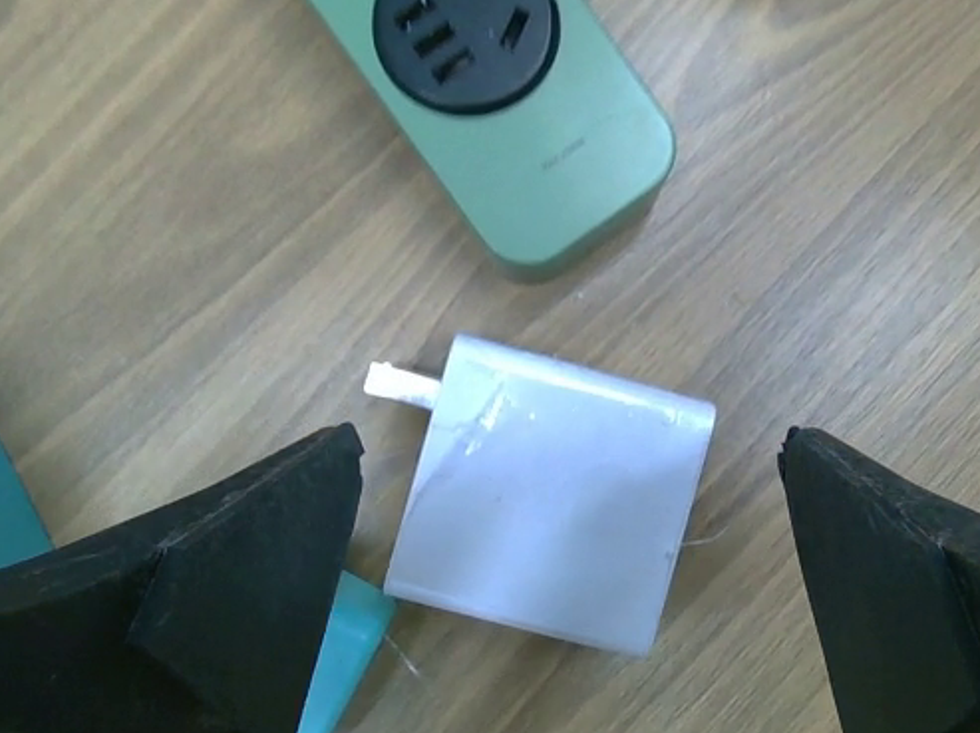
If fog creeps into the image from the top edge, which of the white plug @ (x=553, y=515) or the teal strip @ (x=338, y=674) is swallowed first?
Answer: The white plug.
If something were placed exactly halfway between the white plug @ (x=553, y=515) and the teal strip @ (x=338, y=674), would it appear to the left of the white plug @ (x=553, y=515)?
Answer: Yes.
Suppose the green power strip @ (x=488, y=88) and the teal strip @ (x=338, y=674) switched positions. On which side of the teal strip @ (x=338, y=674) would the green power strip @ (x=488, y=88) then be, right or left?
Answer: Left.
